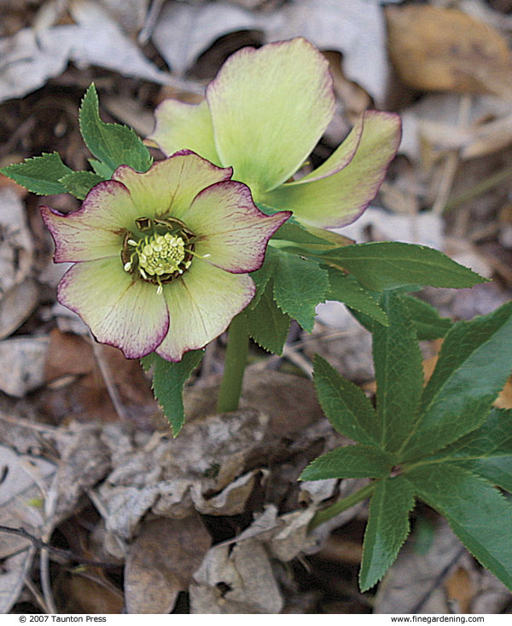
the hellebore flower seen at (283, 133) ↔ the green stem seen at (234, 365) distance (cm)	6.7
the petal with purple edge seen at (270, 109) grip opening (cm)	3.3
the hellebore flower seen at (283, 133) max extent (cm)	6.2
